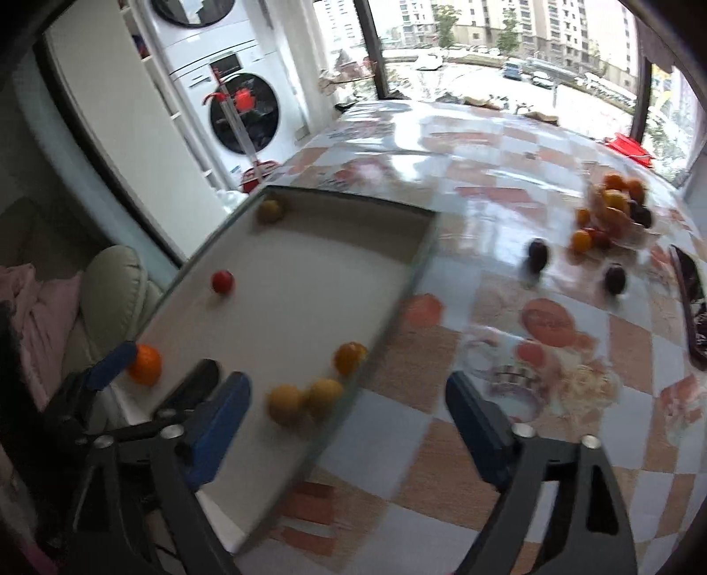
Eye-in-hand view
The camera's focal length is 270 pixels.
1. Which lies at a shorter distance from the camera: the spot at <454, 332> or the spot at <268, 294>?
Should be the spot at <454, 332>.
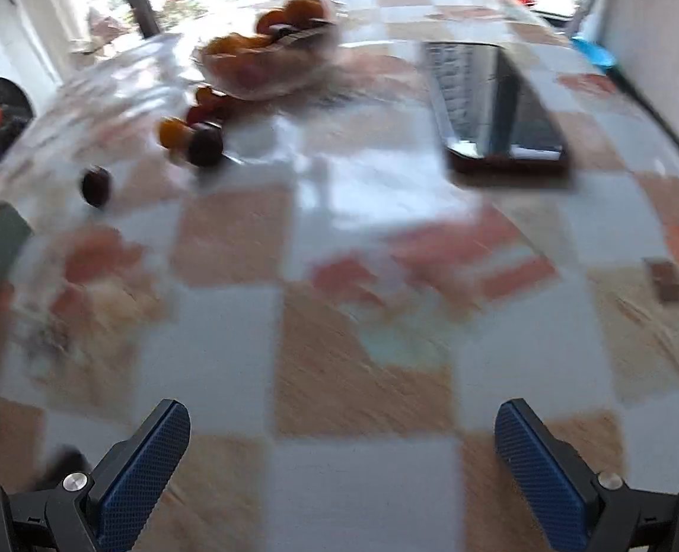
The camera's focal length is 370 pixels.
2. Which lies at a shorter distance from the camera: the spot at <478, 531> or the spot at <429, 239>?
Should be the spot at <478, 531>.
